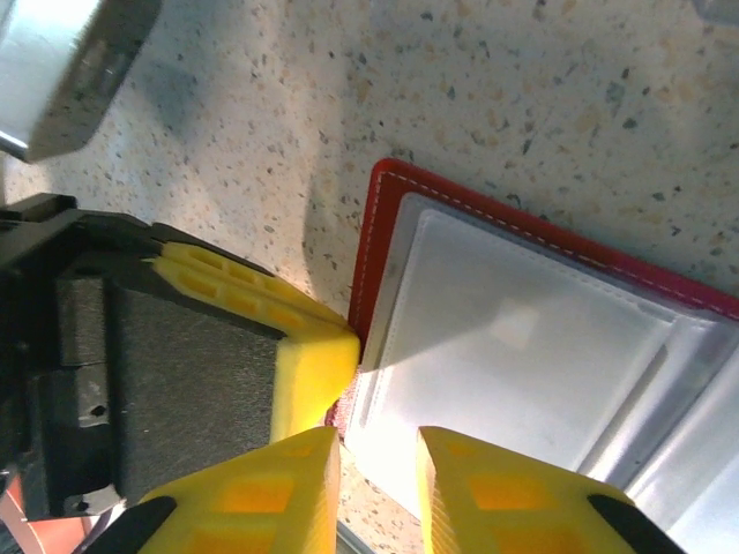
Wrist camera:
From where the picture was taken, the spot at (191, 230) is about eighteen centimetres away.
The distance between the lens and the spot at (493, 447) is eight centimetres.
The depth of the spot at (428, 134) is eleven centimetres.
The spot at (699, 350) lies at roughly eight centimetres from the camera.
